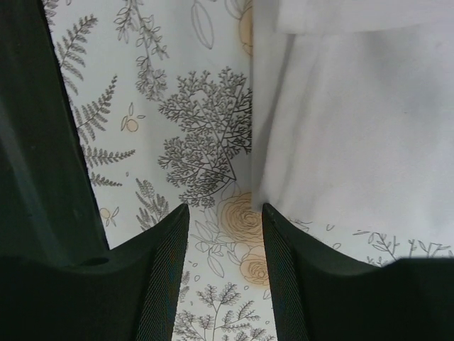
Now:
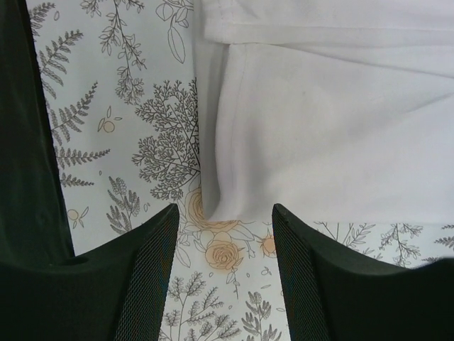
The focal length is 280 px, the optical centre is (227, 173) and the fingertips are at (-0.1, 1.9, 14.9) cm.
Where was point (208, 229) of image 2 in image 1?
[244, 242]
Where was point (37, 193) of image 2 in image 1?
[71, 190]
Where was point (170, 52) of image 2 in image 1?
[195, 36]
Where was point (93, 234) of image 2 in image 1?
[126, 234]
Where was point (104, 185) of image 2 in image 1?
[132, 186]
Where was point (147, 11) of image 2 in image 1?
out of view
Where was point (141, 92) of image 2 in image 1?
[164, 86]
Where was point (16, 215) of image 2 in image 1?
[57, 209]
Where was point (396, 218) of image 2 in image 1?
out of view
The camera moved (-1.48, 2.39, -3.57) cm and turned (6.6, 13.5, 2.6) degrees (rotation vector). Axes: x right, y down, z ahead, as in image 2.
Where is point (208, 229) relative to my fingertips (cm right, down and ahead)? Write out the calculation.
Same point in image 1: (244, 242)
Lens distortion: small
With the camera's turn undone = (244, 242) rotated by (-6.6, -13.5, -2.6) degrees = (181, 279)
Shift in y = 279 − 229 = 50 px
Pixels from centre = 279 − 173 = 106 px
Depth = (focal length × move down − pixels from centre × move ahead) / shift = (280 × 2.39 − 106 × (-3.57)) / 50 = (669.2 − (-378.42)) / 50 = 1047.62 / 50 = 21.0 cm
Right of the camera = (x − centre x) × depth / focal length = (208 − 227) × 21.0 / 280 = -1.4 cm
Down from the camera = (y − centre y) × depth / focal length = (229 − 173) × 21.0 / 280 = 4.2 cm
Offset = (right, down, depth) − fingertips = (-1.4, 4.2, 21.0) − (-0.1, 1.9, 14.9) = (-1.3, 2.3, 6.1) cm
If I closed now, would that point be between the fingertips? no
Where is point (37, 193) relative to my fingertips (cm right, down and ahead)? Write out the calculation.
Same point in image 1: (71, 190)
Lens distortion: small
With the camera's turn undone = (71, 190) rotated by (-6.6, -13.5, -2.6) degrees = (-33, 240)
Shift in x = -33 − 37 = -70 px
Pixels from centre = -33 − 227 = -260 px
Depth = (focal length × move right − pixels from centre × move ahead) / shift = (280 × (-1.48) − (-260) × (-3.57)) / (-70) = (-414.4 − 928.2) / (-70) = -1342.6 / (-70) = 19.2 cm
Right of the camera ≈ -13.3 cm
Down from the camera ≈ 1.4 cm
Offset = (right, down, depth) − fingertips = (-13.3, 1.4, 19.2) − (-0.1, 1.9, 14.9) = (-13.2, -0.5, 4.3) cm
If I closed now, would that point be between the fingertips? no
